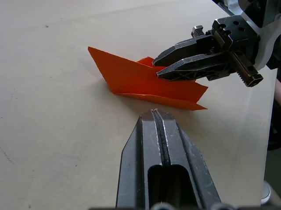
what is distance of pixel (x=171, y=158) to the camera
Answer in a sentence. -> Pixel (x=171, y=158) sits about 6.1 cm away.
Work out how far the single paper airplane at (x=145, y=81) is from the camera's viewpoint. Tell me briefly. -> 19.6 cm.
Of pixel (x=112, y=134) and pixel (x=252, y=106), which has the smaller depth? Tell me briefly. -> Pixel (x=112, y=134).
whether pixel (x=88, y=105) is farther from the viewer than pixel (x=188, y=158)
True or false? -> True.
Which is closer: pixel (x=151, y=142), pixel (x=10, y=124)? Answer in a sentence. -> That's pixel (x=151, y=142).
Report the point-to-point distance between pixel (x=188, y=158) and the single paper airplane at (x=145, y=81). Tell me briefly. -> Close to 14.1 cm.
